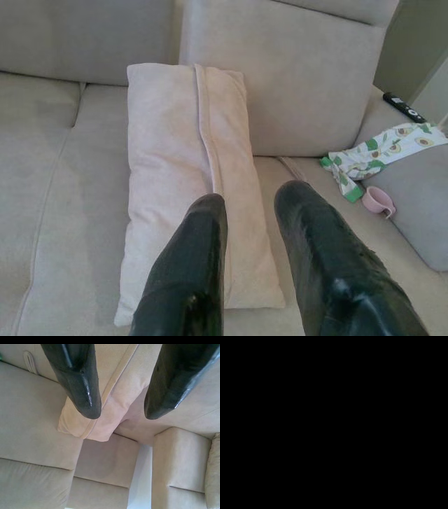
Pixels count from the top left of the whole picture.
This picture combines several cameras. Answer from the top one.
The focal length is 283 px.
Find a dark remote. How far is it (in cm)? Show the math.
Pixel: (405, 107)
Edge pixels: (383, 93), (425, 123)
Size in the image = √((425 - 383)² + (123 - 93)²) = 52 px
Actual size ≈ 16.4 cm
Depth = focal length × actual size / size in the image = 283 × 16.4 / 52 = 89.3 cm
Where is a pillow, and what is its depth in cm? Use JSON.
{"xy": [190, 168], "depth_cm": 49.7}
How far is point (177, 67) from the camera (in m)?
0.610
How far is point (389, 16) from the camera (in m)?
0.812
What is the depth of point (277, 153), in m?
0.856
